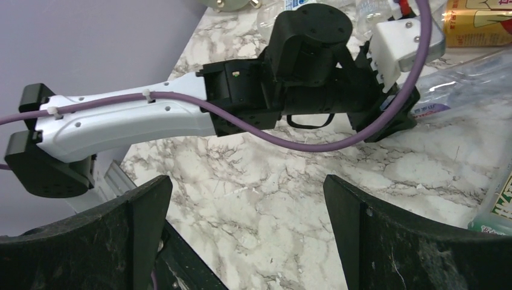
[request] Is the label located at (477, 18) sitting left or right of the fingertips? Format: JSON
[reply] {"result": "right"}
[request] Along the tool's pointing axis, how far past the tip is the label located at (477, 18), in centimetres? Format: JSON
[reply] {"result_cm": 25.5}
